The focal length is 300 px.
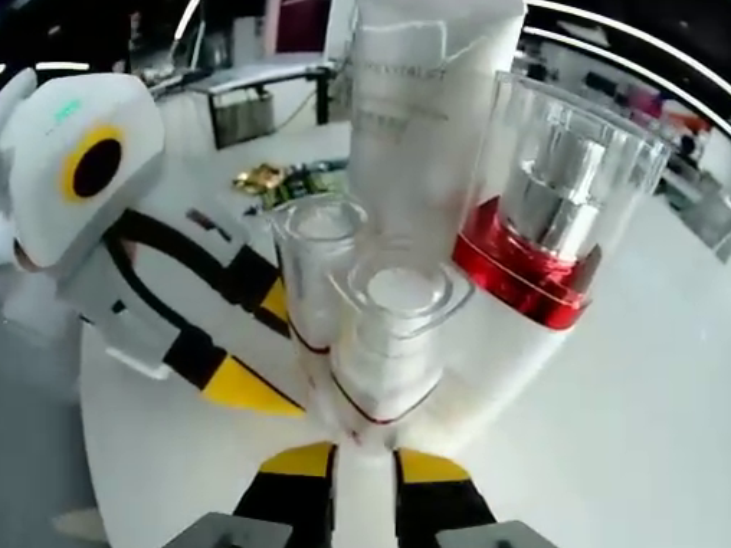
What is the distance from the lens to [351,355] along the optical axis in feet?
0.26

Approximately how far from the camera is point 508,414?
15.7cm

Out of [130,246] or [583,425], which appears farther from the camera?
[583,425]

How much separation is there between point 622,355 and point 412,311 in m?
0.25

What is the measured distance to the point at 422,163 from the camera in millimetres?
82

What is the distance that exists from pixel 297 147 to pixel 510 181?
471 millimetres

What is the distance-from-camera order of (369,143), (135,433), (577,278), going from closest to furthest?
1. (577,278)
2. (369,143)
3. (135,433)

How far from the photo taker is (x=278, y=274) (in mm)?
142

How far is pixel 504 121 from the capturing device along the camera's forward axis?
0.205 feet

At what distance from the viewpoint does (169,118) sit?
4.076ft

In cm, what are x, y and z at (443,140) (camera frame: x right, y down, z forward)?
(2.1, -3.6, 7.4)

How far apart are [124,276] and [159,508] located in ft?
0.42

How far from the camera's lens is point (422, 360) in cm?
7.5

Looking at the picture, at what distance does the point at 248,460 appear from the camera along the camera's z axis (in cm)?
13.2

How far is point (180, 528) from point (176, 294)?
0.13 meters

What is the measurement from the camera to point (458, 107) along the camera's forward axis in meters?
0.07

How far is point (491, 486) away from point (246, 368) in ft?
0.46

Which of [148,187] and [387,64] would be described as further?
[148,187]

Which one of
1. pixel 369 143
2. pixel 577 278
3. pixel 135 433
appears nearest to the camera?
pixel 577 278

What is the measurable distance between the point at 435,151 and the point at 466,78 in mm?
23

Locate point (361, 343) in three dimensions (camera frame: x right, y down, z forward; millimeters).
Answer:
(-1, 17, 74)

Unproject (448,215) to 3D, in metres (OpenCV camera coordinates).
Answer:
(0.024, -0.017, 0.085)

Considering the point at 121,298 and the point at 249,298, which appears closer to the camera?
the point at 121,298
